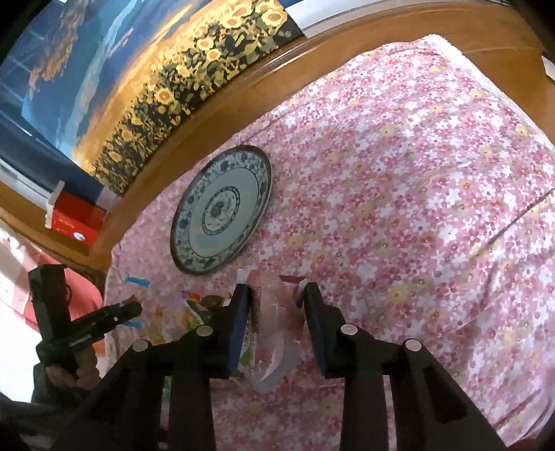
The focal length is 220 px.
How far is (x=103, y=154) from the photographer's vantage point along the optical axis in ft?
1.053

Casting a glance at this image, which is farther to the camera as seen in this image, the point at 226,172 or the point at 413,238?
the point at 226,172

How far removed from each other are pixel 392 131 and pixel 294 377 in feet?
0.730

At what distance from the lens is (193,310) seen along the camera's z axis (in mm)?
163

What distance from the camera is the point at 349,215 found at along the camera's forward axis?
162 mm

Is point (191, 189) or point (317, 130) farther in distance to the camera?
point (191, 189)

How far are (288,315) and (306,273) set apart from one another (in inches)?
2.24

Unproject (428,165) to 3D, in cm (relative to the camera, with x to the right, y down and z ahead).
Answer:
(11.8, -4.8, 13.5)

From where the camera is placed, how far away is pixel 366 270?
0.445 feet

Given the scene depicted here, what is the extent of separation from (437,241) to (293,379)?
0.451 ft

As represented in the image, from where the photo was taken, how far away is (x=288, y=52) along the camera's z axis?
0.687 feet

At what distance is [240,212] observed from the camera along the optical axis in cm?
24.3

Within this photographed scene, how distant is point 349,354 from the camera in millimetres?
66

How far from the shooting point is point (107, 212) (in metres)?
0.520

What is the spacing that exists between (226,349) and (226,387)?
0.129 m

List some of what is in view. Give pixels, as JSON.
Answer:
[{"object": "red box", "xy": [77, 219]}]

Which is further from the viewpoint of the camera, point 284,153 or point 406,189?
point 284,153

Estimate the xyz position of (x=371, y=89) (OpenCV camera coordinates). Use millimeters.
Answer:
(107, -158, 197)
